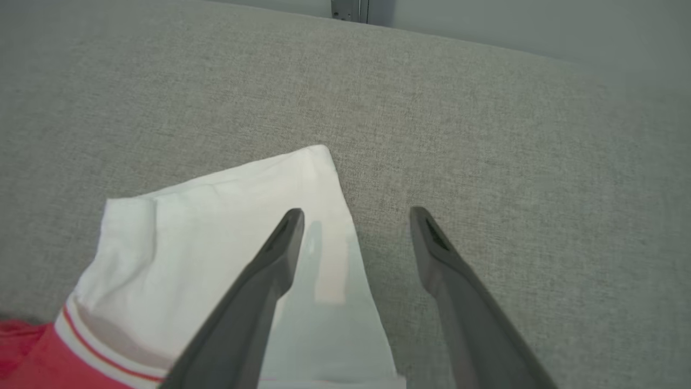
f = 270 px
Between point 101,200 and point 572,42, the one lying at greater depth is point 572,42.
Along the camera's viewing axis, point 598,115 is 17.1 cm out.
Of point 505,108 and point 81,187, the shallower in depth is point 81,187.
